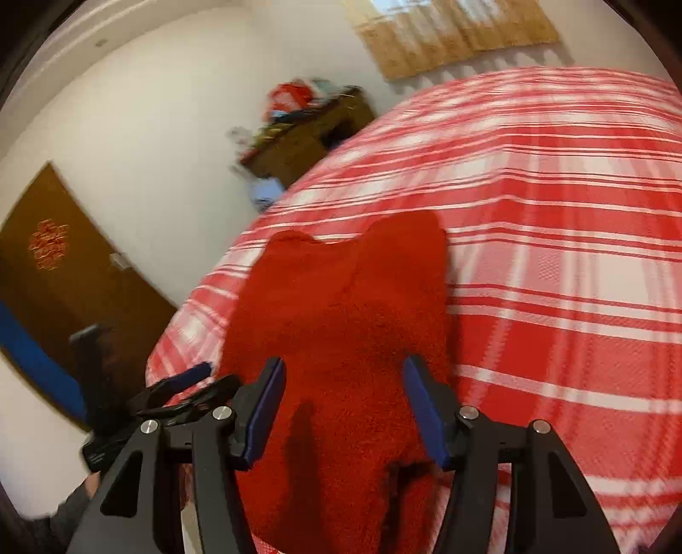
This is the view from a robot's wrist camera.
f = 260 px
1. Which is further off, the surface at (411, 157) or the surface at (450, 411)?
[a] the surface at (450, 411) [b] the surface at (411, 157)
[b] the surface at (411, 157)
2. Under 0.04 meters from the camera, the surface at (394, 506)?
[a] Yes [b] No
[b] No
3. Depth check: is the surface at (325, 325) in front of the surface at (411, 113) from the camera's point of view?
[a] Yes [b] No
[a] Yes
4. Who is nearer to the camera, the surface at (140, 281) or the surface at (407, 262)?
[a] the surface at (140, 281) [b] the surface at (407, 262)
[b] the surface at (407, 262)
